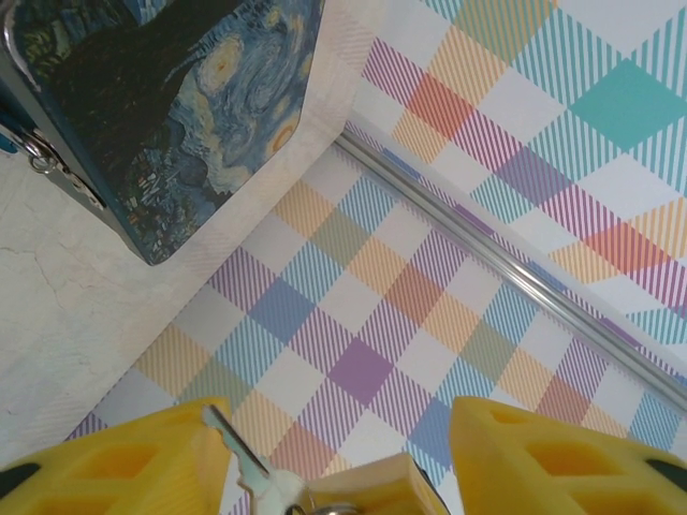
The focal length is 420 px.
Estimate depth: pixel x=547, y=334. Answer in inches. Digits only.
32.7
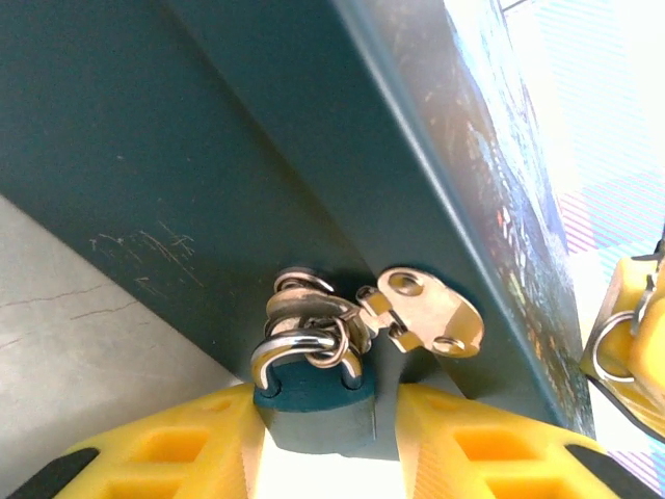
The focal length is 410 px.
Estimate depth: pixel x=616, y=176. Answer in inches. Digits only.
21.1
